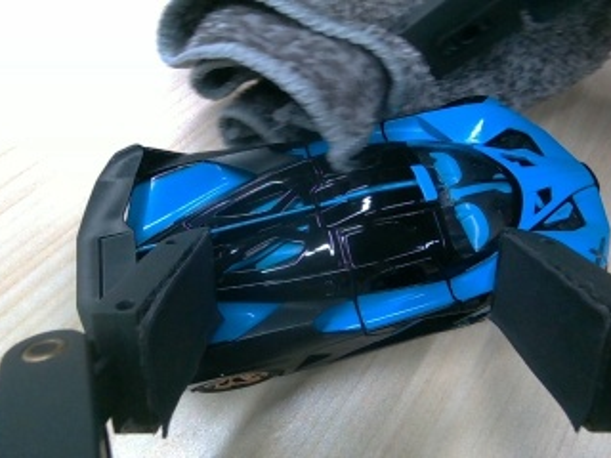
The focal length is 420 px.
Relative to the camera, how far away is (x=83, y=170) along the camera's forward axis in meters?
0.157

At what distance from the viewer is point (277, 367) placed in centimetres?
10.3

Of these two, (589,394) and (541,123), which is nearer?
(589,394)

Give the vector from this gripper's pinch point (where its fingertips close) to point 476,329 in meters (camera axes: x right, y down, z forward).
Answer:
(0.039, 0.023, 0.011)

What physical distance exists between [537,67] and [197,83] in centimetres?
11.7

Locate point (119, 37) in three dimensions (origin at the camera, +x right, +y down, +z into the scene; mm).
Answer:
(-87, -89, 194)

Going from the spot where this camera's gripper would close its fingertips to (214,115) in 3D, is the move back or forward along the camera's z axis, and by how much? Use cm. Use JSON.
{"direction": "forward", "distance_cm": 5.5}

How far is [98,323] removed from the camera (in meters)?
0.062

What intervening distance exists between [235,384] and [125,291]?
56mm

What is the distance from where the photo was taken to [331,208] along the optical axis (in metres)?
0.105

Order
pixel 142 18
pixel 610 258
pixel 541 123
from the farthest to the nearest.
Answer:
1. pixel 142 18
2. pixel 541 123
3. pixel 610 258

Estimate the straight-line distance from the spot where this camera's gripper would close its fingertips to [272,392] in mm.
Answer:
45

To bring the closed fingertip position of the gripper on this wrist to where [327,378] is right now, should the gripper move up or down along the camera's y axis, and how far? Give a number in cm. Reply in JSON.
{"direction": "down", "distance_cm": 3.5}

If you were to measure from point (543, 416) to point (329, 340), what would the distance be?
0.065 meters

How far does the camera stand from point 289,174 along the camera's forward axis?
11.4 cm

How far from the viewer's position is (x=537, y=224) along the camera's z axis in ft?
0.375

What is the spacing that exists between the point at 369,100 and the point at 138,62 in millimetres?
123

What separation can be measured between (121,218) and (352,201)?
0.060 metres

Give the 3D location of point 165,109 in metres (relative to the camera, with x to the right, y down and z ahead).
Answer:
(-0.057, -0.049, 0.171)

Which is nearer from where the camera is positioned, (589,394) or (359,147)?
(589,394)

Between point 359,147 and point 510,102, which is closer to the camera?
point 359,147

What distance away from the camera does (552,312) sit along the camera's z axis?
0.074 metres

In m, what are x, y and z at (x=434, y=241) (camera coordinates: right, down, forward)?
(0.033, 0.003, 0.105)

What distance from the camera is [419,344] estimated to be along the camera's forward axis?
122mm

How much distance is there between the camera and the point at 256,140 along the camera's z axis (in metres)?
0.144

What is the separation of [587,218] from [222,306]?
105mm

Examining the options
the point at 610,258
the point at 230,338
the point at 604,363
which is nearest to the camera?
the point at 604,363
